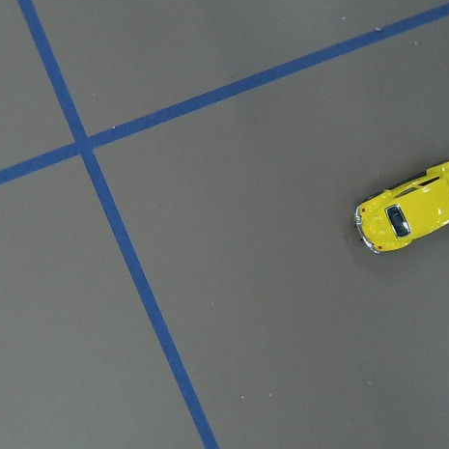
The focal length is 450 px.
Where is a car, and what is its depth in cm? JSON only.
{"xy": [440, 195], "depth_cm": 34.7}
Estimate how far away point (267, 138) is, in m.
0.367
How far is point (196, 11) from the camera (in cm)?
35.9
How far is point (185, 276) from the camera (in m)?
0.358
